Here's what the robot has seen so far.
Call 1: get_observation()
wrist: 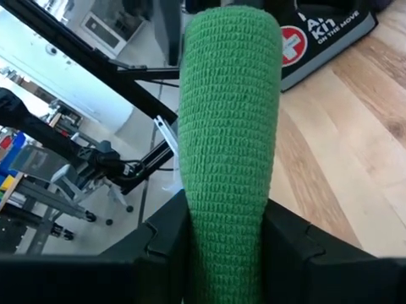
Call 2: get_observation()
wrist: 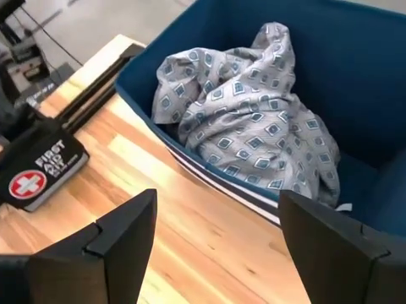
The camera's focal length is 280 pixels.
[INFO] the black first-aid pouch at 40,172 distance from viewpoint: 20.8 in
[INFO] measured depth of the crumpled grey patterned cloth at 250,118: 14.6 in
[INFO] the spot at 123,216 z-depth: 3.0 in
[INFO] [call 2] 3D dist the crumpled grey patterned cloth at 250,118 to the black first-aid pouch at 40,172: 16.8 in
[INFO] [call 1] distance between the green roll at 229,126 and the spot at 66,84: 166.4 in
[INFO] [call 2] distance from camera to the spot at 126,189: 22.6 in
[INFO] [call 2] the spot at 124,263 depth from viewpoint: 2.8 in
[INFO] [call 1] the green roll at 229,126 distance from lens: 3.2 in
